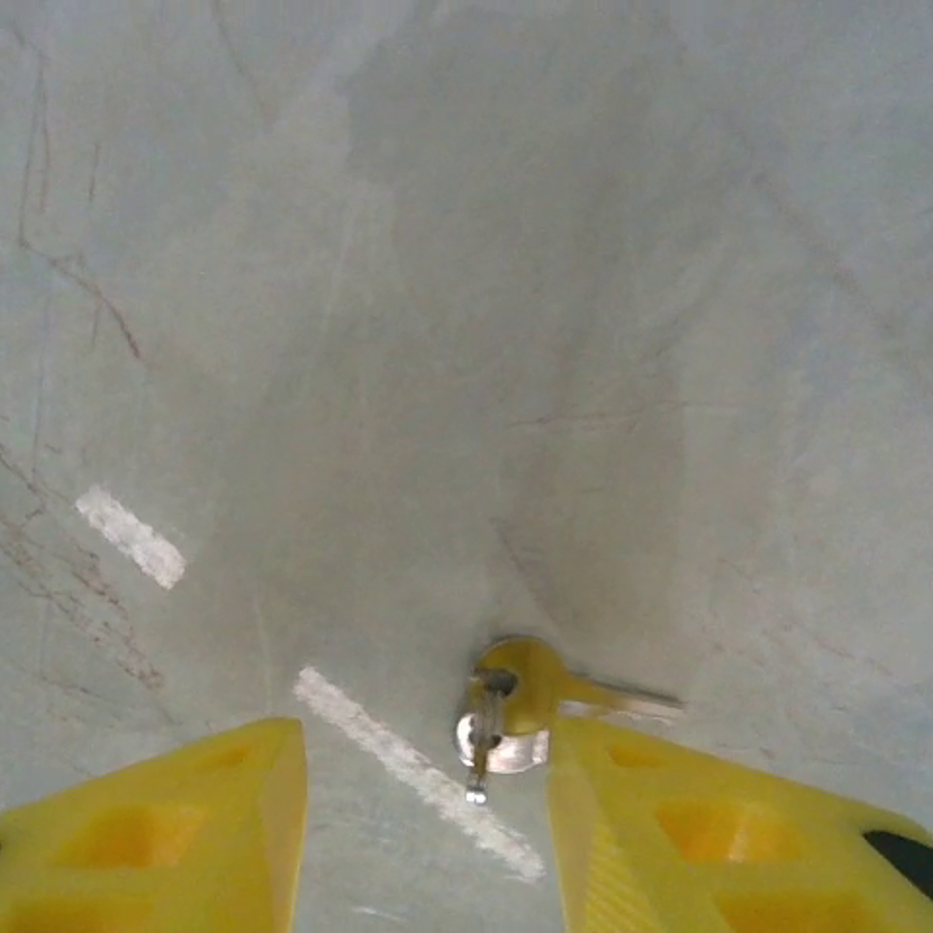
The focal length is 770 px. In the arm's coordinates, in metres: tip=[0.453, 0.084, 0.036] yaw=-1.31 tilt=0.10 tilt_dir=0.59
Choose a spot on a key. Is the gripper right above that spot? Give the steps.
Key: at (543, 698)
Spot straight below the gripper: (429, 675)
Error right in the image: about 0.016 m
Error up in the image: about 0.000 m
Image right, in the arm's axes = (cos(yaw), sin(yaw)) = (cos(-1.31), sin(-1.31)) = (0.258, -0.966)
Image up, in the arm's axes = (-sin(yaw), cos(yaw)) = (0.966, 0.258)
Move = error right * image right + error up * image up = 0.016 * (0.258, -0.966) + 0.000 * (0.966, 0.258) = (0.004, -0.015) m
New position = tip + move = (0.453, 0.084) + (0.004, -0.015) = (0.457, 0.069) m
Length of the move = sqrt(0.004^2 + (-0.015)^2) = 0.016 m
Lined up (within 0.02 m)? 0.016 < 0.02, so yes
